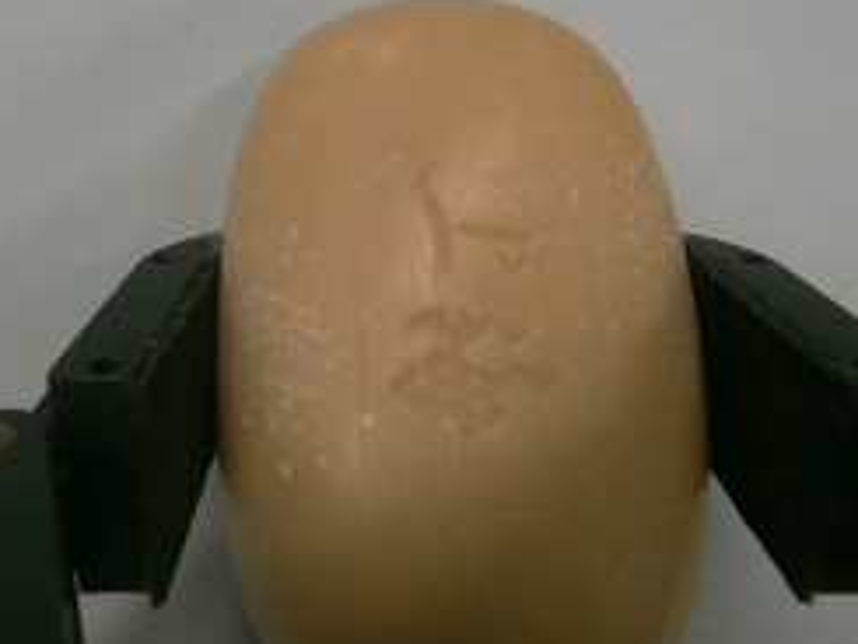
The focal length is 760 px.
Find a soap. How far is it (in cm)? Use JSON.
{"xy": [464, 439], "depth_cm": 7.0}
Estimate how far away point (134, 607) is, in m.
0.092
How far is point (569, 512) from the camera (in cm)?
7.0
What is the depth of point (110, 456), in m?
0.066
